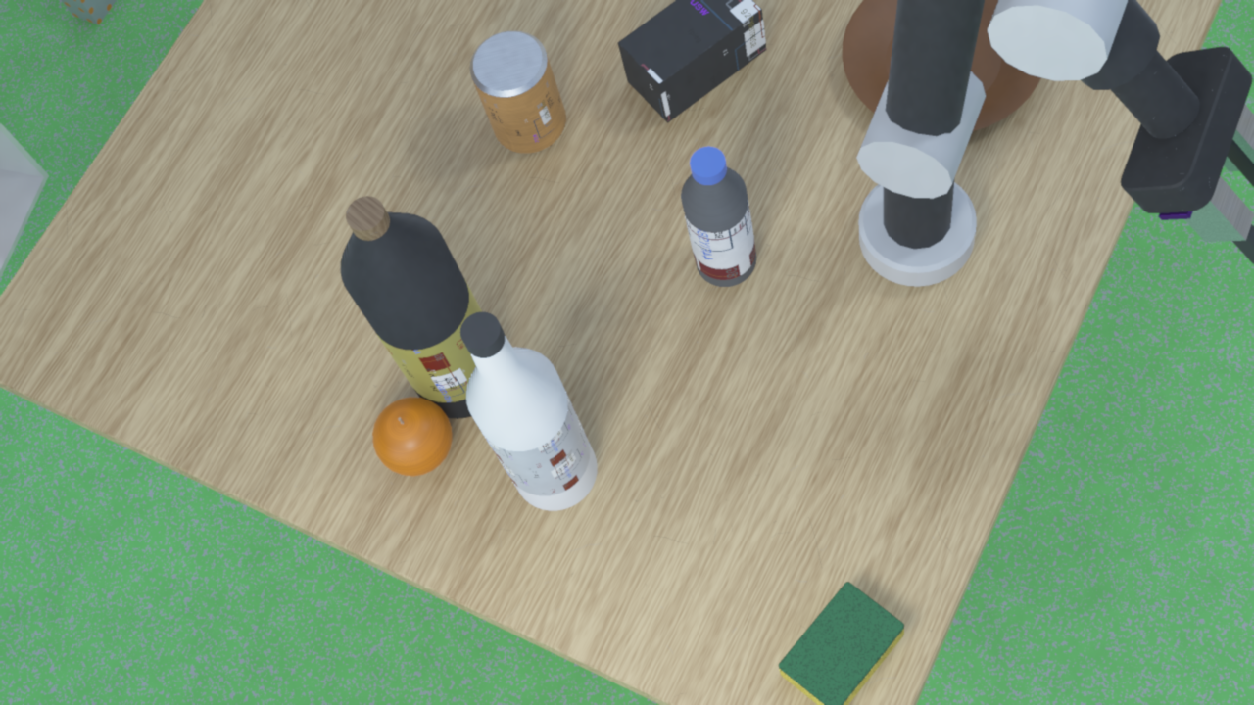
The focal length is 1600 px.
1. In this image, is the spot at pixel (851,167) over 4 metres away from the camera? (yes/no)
No
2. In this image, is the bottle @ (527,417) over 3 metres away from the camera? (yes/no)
No
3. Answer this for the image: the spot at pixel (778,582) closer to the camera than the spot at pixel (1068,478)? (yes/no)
Yes
